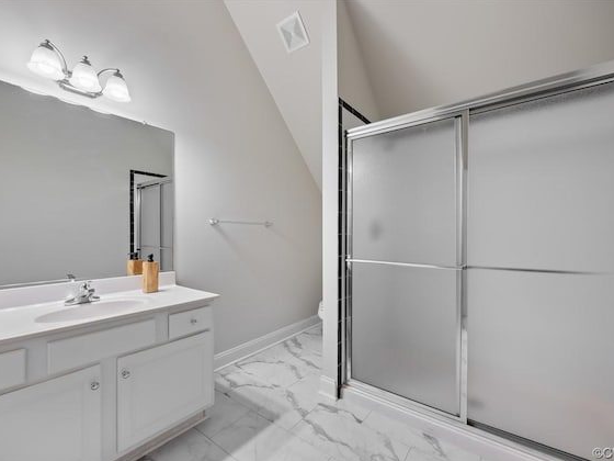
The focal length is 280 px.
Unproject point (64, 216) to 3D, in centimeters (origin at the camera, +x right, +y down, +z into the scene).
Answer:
(-132, -7, 156)

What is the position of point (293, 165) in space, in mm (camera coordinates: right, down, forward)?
(-143, -695, 3022)

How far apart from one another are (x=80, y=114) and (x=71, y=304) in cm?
105

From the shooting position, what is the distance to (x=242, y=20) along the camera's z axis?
231cm

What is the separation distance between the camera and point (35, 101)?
1470 millimetres

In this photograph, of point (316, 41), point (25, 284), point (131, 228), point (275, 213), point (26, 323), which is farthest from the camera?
point (275, 213)

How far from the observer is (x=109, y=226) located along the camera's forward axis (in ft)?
5.70

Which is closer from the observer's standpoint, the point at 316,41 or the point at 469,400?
the point at 469,400

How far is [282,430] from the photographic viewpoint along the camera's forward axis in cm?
163

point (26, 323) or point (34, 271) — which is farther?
point (34, 271)

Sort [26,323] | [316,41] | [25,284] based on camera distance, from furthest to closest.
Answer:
[316,41]
[25,284]
[26,323]

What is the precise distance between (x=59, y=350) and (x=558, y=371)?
7.01 feet

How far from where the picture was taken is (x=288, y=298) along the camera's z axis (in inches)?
120

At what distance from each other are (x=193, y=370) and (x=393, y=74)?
8.18 ft

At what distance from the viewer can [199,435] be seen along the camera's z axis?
159cm

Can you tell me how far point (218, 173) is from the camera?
231 cm

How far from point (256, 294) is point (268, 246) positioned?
476mm

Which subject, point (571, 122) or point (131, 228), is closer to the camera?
point (571, 122)

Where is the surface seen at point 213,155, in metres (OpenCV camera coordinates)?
(-0.75, -0.60, 2.28)

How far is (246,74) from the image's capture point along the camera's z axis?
8.22 ft

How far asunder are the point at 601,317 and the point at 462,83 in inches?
68.2

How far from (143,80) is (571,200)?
8.14ft

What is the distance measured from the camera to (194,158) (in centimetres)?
216
